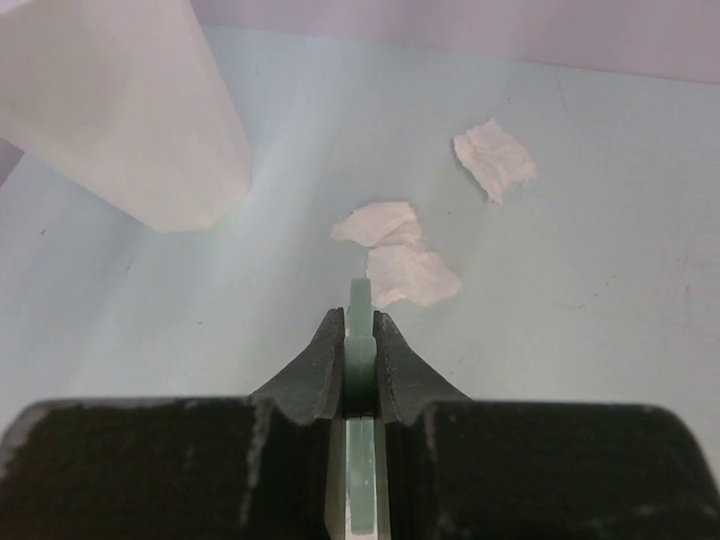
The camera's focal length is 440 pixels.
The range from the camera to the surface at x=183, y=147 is 40 centimetres.
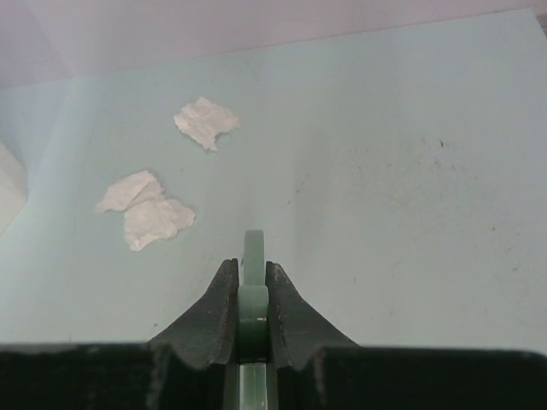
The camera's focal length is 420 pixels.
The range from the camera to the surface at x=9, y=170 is 57 centimetres.
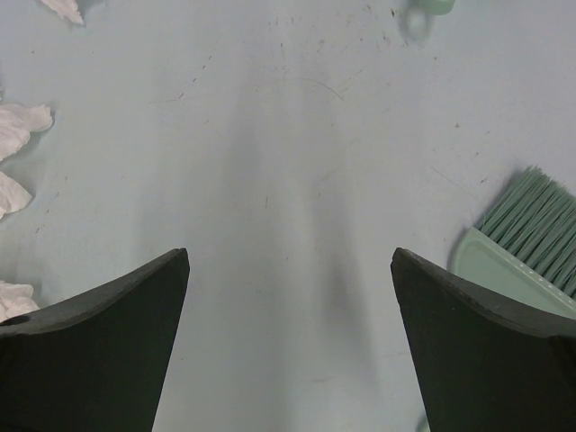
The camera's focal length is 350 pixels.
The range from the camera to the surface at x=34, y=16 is 35 centimetres.
